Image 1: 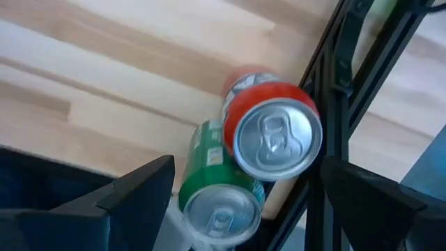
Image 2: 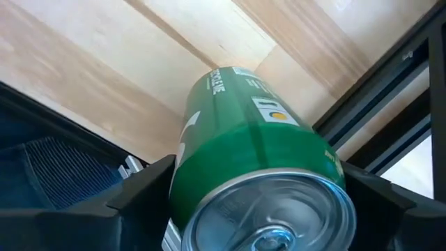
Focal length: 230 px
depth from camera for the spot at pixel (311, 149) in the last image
7.1 centimetres
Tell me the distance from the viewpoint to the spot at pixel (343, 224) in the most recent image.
7.6 centimetres
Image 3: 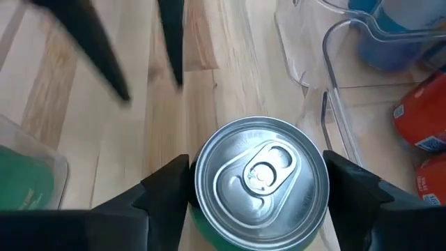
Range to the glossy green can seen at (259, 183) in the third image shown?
9.1 centimetres
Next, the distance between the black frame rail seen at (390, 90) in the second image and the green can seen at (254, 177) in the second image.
16.1 centimetres
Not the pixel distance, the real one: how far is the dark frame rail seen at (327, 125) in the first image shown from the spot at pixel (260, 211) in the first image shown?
8.4 centimetres
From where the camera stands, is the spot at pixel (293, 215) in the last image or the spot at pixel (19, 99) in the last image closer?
The spot at pixel (293, 215) in the last image
